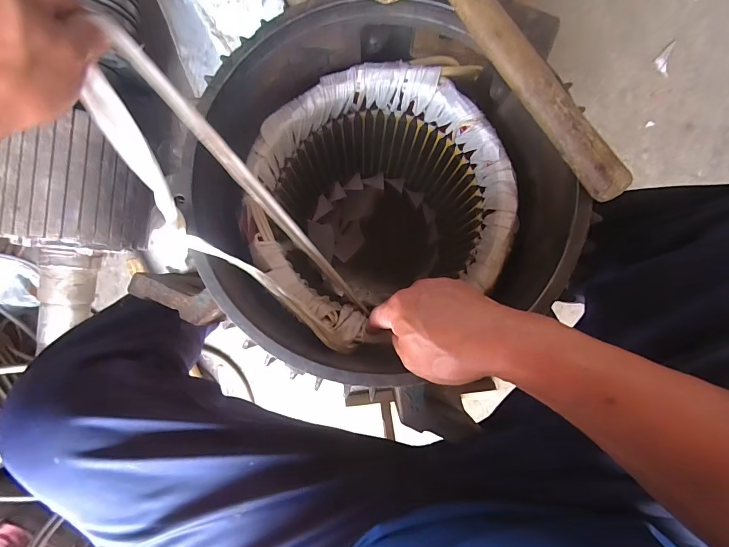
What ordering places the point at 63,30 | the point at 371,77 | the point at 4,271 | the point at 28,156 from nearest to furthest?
the point at 63,30
the point at 371,77
the point at 28,156
the point at 4,271

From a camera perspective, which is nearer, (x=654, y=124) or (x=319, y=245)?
(x=319, y=245)

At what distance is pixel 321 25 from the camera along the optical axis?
0.34 metres

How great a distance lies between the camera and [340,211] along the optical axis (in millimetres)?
754

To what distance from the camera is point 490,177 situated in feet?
1.34

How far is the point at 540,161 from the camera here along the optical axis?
0.37m

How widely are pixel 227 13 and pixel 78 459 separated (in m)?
0.85

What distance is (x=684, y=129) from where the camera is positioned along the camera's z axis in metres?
0.76

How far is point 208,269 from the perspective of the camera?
0.31m

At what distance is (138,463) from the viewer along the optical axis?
0.979 feet

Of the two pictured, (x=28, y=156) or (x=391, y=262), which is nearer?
(x=28, y=156)

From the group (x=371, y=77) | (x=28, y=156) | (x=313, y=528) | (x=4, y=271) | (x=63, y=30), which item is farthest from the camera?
(x=4, y=271)

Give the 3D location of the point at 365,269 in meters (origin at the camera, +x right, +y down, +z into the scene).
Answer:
(0.002, -0.010, 0.777)

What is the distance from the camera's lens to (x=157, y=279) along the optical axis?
1.231ft

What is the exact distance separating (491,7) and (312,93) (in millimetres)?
192

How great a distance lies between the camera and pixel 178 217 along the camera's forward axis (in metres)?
0.30

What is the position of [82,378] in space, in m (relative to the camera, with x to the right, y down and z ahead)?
(-0.246, 0.091, 0.310)

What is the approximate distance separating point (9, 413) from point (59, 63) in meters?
0.28

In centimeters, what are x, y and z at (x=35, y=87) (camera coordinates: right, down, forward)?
(-17.0, -9.6, 17.9)

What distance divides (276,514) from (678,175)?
92.1cm

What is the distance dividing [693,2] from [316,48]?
87.3 centimetres

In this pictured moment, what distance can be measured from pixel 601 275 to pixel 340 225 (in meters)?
0.50

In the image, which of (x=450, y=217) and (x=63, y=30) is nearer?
(x=63, y=30)
